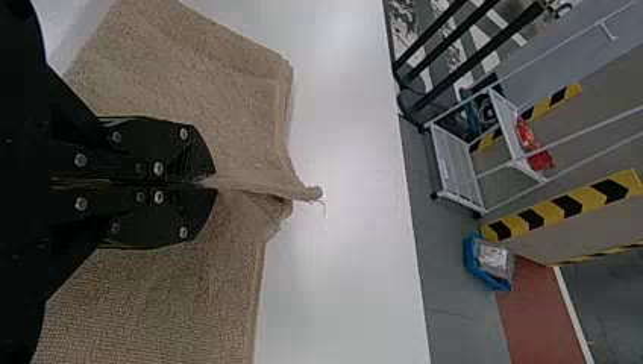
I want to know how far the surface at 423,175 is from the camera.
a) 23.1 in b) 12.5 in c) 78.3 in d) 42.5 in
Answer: c
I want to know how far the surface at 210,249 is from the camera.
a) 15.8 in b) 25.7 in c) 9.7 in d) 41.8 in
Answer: c
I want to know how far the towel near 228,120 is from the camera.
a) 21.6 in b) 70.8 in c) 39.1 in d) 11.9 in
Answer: d
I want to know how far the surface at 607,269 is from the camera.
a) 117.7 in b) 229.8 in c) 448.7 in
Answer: a
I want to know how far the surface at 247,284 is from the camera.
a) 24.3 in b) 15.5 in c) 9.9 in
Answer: c
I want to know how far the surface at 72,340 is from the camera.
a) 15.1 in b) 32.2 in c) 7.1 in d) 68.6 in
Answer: c
